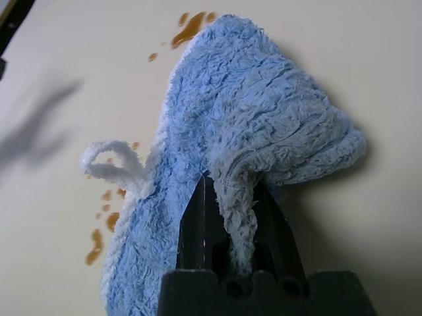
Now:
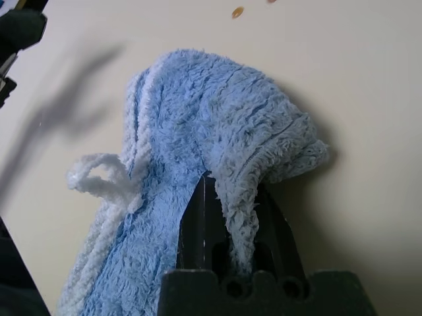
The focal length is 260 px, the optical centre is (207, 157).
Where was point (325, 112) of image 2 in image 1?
hidden
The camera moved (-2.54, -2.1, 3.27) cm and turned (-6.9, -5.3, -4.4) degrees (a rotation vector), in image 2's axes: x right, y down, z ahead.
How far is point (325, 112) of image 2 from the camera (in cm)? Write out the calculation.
Same point in image 1: hidden, so can't triangulate
Estimated depth ~ 12.1 cm
